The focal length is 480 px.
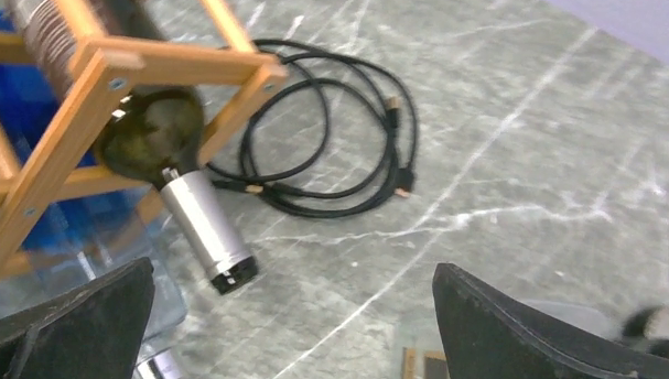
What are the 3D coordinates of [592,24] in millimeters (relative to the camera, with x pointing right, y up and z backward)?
(276, 177, -534)

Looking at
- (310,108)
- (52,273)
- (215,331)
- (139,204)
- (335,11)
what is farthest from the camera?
(335,11)

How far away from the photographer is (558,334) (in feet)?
0.29

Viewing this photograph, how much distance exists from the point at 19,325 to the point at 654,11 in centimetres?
58.7

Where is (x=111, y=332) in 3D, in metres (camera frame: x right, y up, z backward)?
(-0.056, -0.036, -0.115)

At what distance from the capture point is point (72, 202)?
30.3cm

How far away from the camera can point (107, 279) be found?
118mm

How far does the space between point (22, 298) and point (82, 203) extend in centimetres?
13.8

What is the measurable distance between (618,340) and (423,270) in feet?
0.62

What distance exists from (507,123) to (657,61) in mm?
194

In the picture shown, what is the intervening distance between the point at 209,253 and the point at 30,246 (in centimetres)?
12.5

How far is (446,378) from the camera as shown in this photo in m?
0.28

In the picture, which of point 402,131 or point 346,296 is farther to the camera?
point 402,131

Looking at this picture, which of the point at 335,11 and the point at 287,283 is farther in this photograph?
the point at 335,11

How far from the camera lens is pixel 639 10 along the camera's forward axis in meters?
0.50

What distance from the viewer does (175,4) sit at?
0.47 metres

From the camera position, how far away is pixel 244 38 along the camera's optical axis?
28.8 cm

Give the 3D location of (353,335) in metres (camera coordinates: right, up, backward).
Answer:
(0.016, -0.125, -0.405)

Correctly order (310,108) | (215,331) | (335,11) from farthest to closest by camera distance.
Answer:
(335,11)
(310,108)
(215,331)

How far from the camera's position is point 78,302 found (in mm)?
101

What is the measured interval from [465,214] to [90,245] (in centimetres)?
31.8

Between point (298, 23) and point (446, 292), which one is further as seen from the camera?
point (298, 23)

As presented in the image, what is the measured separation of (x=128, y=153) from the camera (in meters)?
0.26
